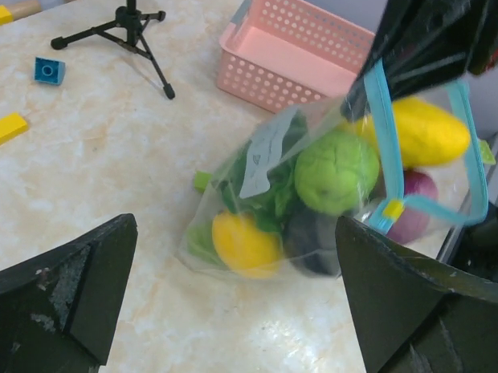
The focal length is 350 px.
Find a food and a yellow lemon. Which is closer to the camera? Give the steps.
Food: at (247, 246), depth ≈ 31.8 cm
Yellow lemon: at (434, 135), depth ≈ 23.4 cm
Depths: 23.4 < 31.8
Closer to the camera: yellow lemon
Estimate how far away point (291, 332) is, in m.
0.394
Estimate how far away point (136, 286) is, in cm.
37.8
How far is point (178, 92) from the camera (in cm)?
53.6
